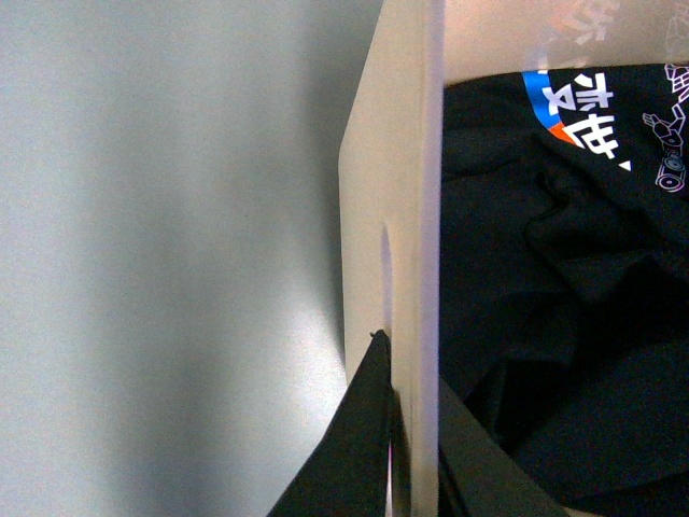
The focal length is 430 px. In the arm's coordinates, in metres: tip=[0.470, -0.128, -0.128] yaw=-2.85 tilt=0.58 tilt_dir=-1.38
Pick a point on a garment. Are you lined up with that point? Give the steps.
Garment: pixel (559, 269)
Going straight down, the gripper lands at: (336, 306)
Offset right in the picture ~ 0.122 m
Offset up in the picture ~ 0.025 m
Picture right, in the arm's axes = (cos(yaw), sin(yaw)) = (cos(-2.85), sin(-2.85)) = (-0.958, -0.287)
Picture up, in the arm's axes = (-sin(yaw), cos(yaw)) = (0.287, -0.958)
Move = offset right * picture right + offset up * picture up = 0.122 * (-0.958, -0.287) + 0.025 * (0.287, -0.958) = (-0.110, -0.059) m
New position = tip + move = (0.470, -0.128) + (-0.110, -0.059) = (0.360, -0.187) m
Distance to move = sqrt((-0.110)**2 + (-0.059)**2) = 0.125 m
Lined up (within 0.02 m)? 0.125 >= 0.02, so no
